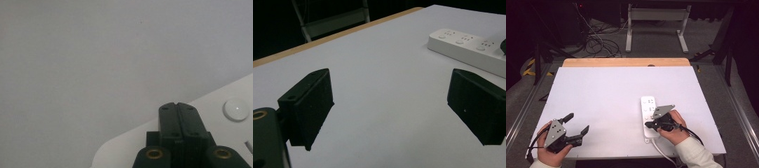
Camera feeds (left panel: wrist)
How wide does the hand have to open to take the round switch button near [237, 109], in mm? I'd say 15 millimetres.
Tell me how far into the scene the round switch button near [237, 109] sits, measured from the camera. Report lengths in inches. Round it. Roughly 5 inches from the viewpoint.
